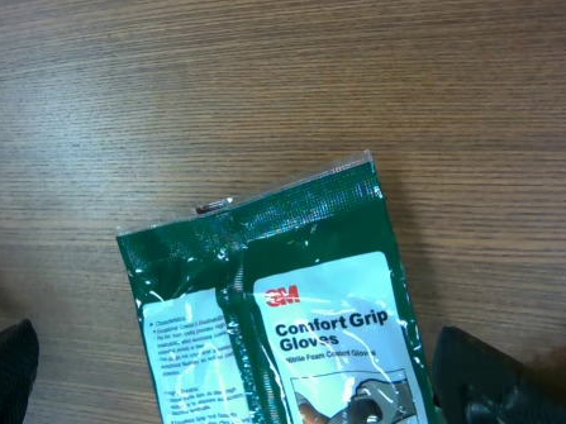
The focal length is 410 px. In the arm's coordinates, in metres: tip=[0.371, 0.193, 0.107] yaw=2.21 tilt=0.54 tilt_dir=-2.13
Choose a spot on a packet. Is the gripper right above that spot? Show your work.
Packet: pixel (280, 330)
Spot straight below the gripper: (279, 286)
Error right in the picture ≈ 0.000 m
Error up in the picture ≈ -0.020 m
Picture right, in the arm's axes = (cos(yaw), sin(yaw)) = (cos(2.21), sin(2.21)) = (-0.597, 0.803)
Picture up, in the arm's axes = (-sin(yaw), cos(yaw)) = (-0.803, -0.597)
Move = error right × picture right + error up × picture up = 0.000 × (-0.597, 0.803) + (-0.020) × (-0.803, -0.597) = (0.016, 0.012) m
Goal = tip + move = (0.371, 0.193) + (0.016, 0.012) = (0.387, 0.205) m
Length of the move = √(0.016² + 0.012²) = 0.02000 m
Lined up (within 0.02 m)? 0.02000 ≥ 0.02, so no
